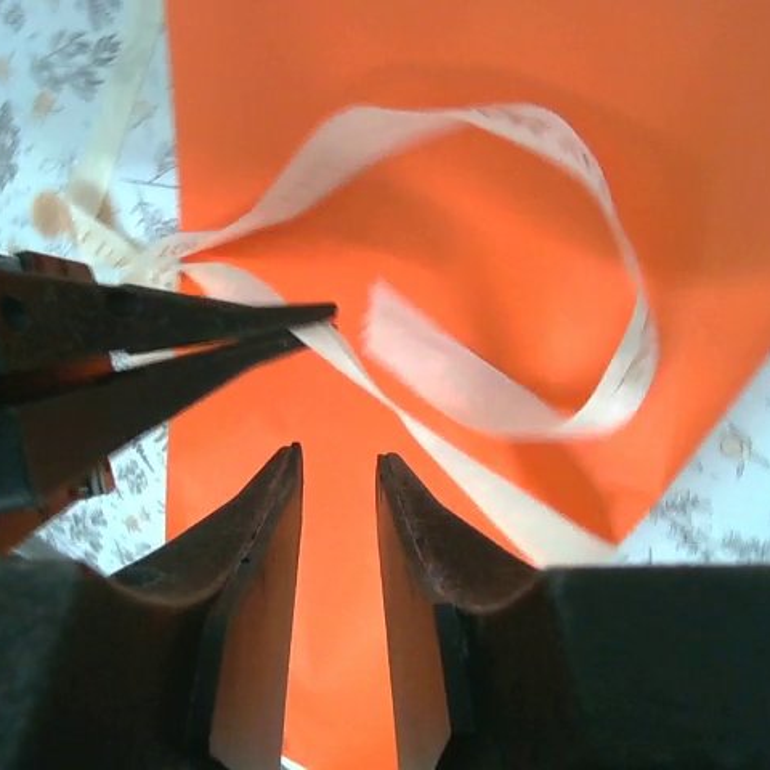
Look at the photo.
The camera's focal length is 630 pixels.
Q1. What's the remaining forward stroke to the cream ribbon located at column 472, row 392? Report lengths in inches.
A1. 2.7 inches

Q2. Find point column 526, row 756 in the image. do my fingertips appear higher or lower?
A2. higher

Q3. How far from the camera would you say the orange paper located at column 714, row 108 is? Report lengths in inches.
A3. 6.8 inches

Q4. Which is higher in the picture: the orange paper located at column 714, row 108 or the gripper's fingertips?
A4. the orange paper located at column 714, row 108

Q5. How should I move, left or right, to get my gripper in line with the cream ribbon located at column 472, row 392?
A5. right

